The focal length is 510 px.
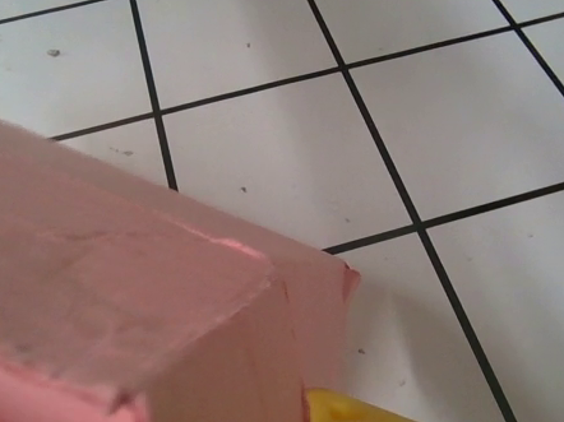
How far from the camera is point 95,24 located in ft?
0.966

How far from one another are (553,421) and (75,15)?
0.316 m

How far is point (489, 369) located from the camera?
0.189m

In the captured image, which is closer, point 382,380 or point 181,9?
point 382,380

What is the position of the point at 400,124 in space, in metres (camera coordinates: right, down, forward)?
(0.058, -0.042, 0.250)

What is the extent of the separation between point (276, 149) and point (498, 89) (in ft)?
0.387

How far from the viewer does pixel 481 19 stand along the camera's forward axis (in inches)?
11.20

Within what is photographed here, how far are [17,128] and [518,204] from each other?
0.245m

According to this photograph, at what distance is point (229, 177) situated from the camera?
238 mm

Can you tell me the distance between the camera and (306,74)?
0.269 meters

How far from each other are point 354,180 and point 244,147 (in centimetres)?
5.5

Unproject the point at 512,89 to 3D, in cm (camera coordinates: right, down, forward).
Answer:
(11.7, -6.1, 25.8)

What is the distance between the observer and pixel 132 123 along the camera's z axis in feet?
0.842

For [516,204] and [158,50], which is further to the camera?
[158,50]

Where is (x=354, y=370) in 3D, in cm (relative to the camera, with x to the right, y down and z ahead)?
(2.8, 6.1, 19.1)

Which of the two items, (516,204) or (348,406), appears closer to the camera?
(348,406)

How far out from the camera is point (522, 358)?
0.626 feet

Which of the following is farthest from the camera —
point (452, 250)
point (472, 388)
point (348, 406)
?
point (452, 250)

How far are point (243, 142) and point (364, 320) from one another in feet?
0.343

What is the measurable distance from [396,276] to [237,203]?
0.077m

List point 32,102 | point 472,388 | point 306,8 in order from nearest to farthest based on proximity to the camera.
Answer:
point 472,388
point 32,102
point 306,8

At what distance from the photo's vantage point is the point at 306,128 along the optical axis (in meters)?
0.251

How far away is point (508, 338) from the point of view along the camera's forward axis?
19.5 centimetres
